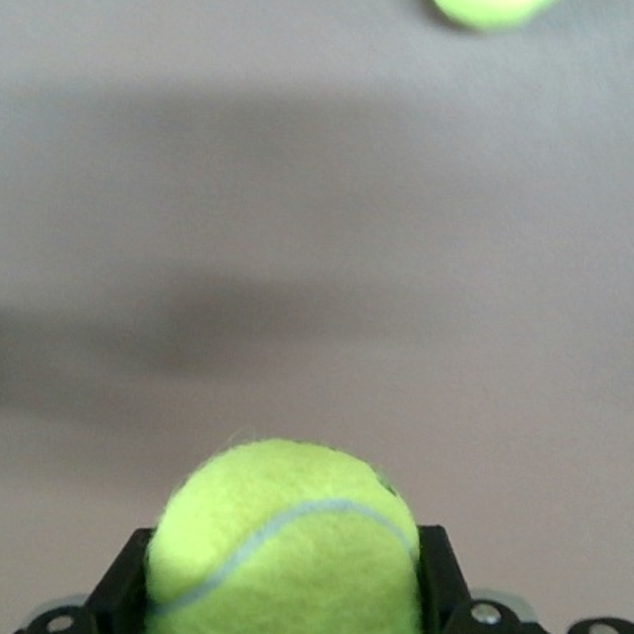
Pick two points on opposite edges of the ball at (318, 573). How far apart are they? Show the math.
True size: about 6.0 cm
Edge pixels: (146, 573), (417, 573)
Apparent size = 417 - 146 = 271 px
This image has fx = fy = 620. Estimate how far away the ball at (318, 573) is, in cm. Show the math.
Depth = focal length * true size / apparent size = 620 * 6.0 / 271 = 13.7 cm
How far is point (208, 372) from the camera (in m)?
0.389
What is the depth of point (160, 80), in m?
0.327
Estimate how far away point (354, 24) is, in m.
0.308
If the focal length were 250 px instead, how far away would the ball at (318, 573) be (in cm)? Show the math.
Depth = focal length * true size / apparent size = 250 * 6.0 / 271 = 5.5 cm
